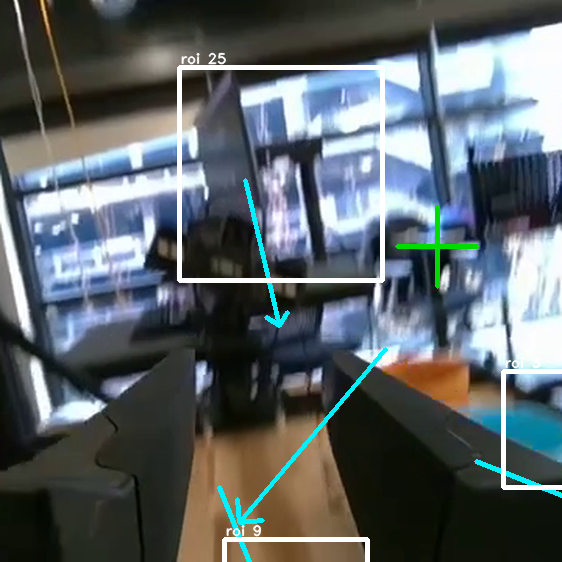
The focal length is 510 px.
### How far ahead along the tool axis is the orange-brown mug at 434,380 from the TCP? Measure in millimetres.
about 272mm

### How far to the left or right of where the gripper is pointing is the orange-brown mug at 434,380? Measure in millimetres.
right 171mm

